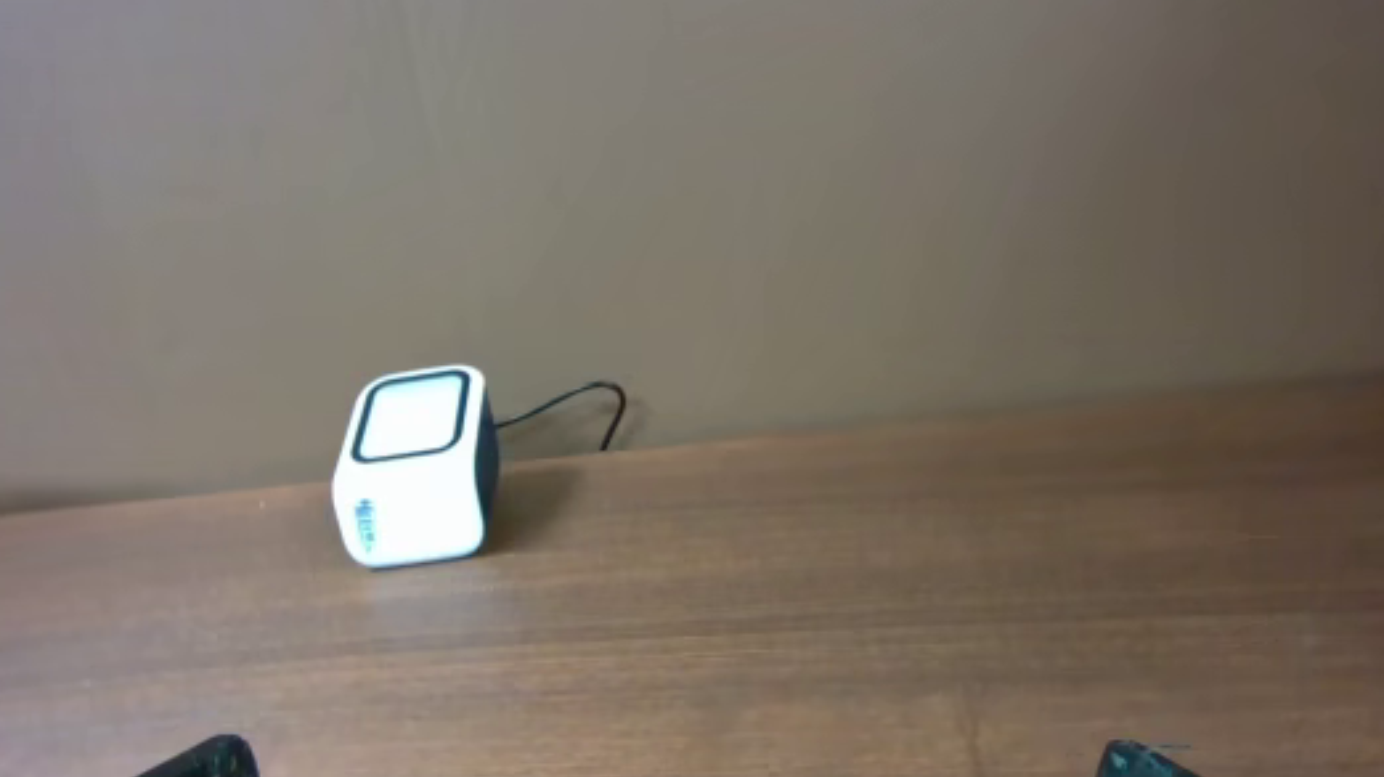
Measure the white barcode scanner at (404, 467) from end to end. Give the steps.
Physical span: about 9.8 cm
Edge pixels: (335, 477), (498, 456)
Apparent span = sqrt((498 - 335)^2 + (477 - 456)^2) = 164 px
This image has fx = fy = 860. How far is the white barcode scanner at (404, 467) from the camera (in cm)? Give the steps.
Depth = focal length * physical span / apparent span = 860 * 9.8 / 164 = 51.4 cm
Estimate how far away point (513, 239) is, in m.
0.60
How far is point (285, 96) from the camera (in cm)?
57.2
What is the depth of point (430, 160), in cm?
58.2
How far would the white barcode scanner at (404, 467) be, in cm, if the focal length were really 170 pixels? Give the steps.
Depth = focal length * physical span / apparent span = 170 * 9.8 / 164 = 10.2 cm
